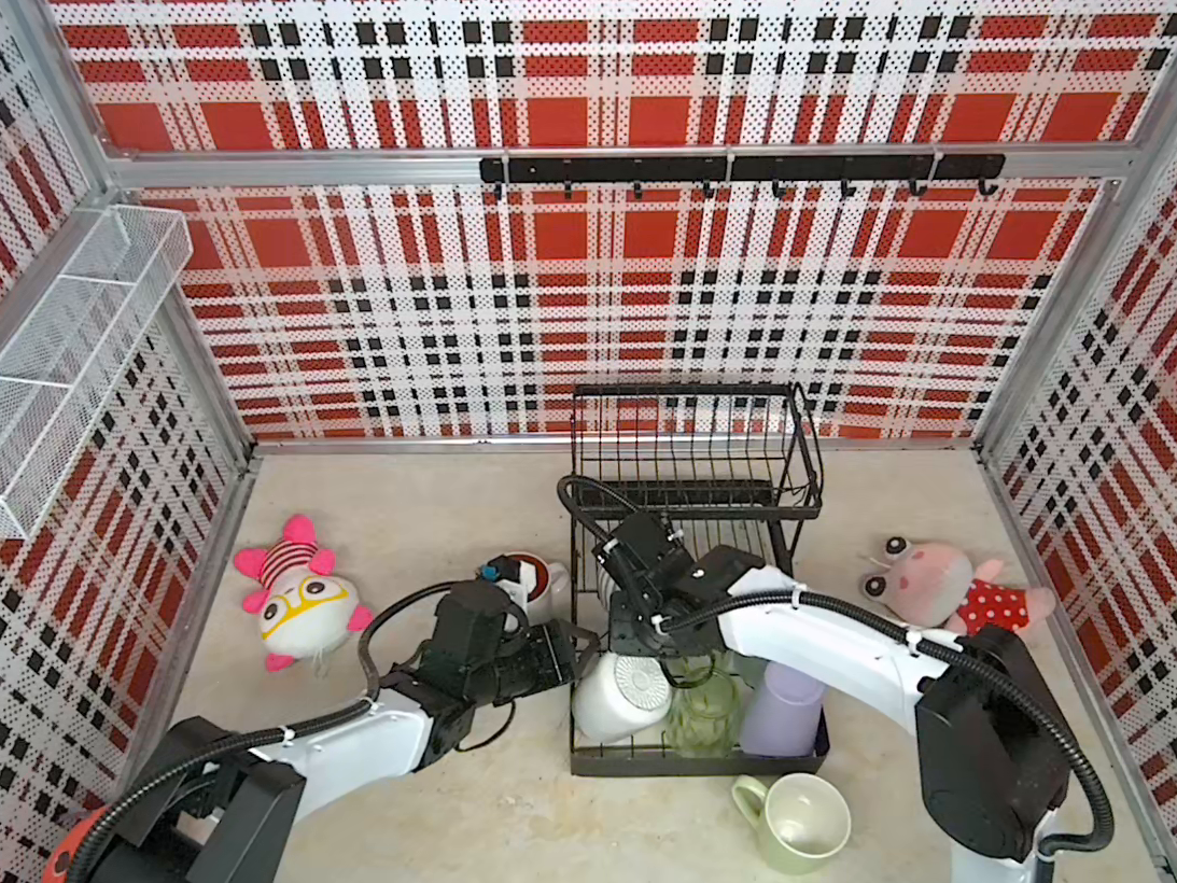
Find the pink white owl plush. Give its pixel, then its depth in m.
(307, 612), 0.955 m
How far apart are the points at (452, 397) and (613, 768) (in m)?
0.629
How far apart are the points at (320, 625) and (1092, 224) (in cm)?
107.0
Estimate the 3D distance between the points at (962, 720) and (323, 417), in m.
1.050
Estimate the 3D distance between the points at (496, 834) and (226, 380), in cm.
77.0
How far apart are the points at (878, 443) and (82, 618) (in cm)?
113.2
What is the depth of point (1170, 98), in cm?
84.8
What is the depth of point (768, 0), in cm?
79.6
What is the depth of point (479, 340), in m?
1.149
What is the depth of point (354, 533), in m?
1.123
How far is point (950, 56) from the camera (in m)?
0.840
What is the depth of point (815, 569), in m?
1.085
